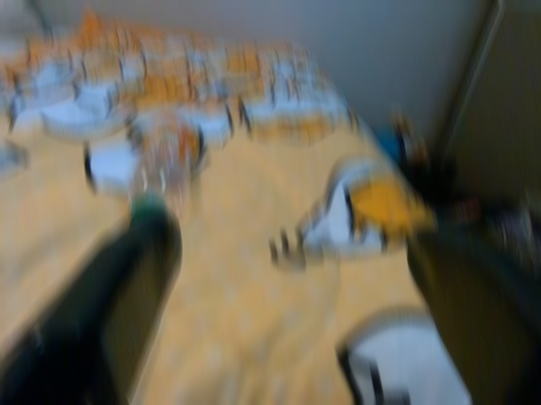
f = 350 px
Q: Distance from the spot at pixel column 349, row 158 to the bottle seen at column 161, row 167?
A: Just about 8.7 inches.
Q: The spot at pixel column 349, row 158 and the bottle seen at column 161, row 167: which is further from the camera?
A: That would be the spot at pixel column 349, row 158.
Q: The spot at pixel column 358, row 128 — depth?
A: The spot at pixel column 358, row 128 sits about 21.6 inches away.
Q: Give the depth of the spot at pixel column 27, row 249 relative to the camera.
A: It's roughly 10.6 inches from the lens.
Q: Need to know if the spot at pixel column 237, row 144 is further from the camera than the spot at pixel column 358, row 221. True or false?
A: True
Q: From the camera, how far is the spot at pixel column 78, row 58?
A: About 34.2 inches.
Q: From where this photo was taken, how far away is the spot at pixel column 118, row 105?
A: I'd say 22.3 inches.
